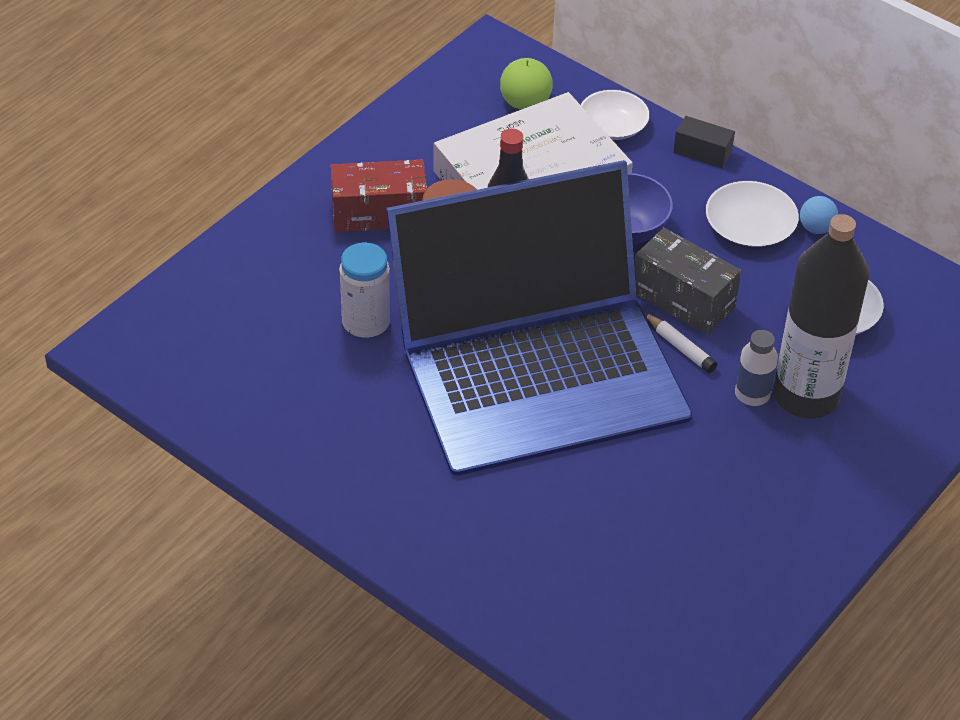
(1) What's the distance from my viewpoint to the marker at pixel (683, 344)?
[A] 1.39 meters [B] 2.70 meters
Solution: B
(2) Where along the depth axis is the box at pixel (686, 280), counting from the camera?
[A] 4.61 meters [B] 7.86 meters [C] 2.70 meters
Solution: C
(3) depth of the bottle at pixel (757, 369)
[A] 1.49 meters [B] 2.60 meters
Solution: B
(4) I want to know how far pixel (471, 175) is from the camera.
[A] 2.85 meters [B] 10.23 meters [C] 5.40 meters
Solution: A
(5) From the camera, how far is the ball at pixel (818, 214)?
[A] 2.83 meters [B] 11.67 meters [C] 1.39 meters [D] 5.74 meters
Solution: A
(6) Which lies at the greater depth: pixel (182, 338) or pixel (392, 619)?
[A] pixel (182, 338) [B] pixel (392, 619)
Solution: B
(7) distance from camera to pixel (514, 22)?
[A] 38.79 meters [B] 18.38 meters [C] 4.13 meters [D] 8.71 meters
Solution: C
